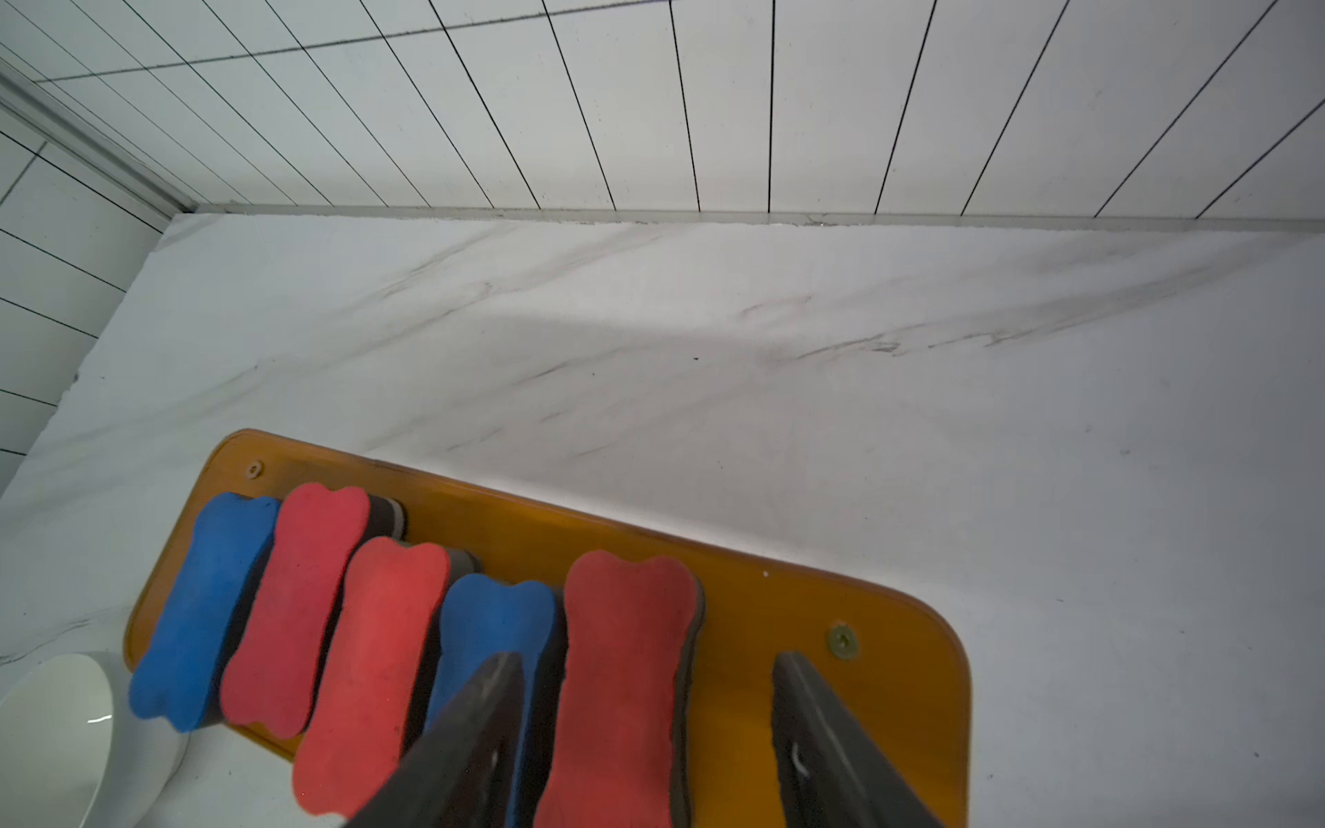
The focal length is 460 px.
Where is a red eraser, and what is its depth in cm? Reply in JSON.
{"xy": [632, 605], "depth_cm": 12.7}
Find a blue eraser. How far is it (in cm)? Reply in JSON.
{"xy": [200, 625], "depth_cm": 15.8}
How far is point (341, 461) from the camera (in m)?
0.20
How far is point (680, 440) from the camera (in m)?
0.32
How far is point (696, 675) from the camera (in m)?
0.14
